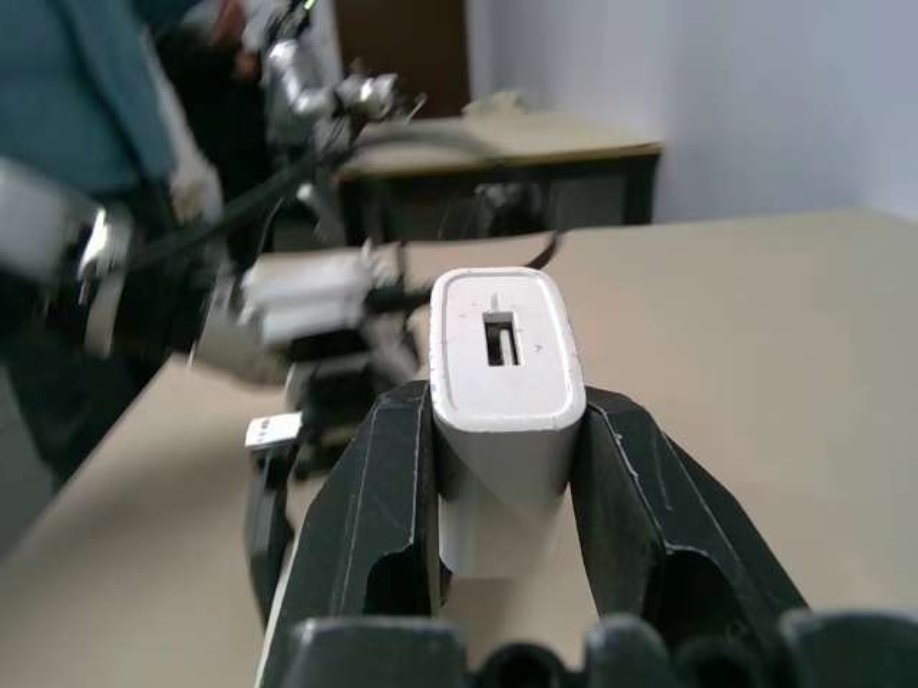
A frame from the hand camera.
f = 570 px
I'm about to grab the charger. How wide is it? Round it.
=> approximately 2 cm
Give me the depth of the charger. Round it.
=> approximately 8 cm
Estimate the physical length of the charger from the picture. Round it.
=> approximately 6 cm
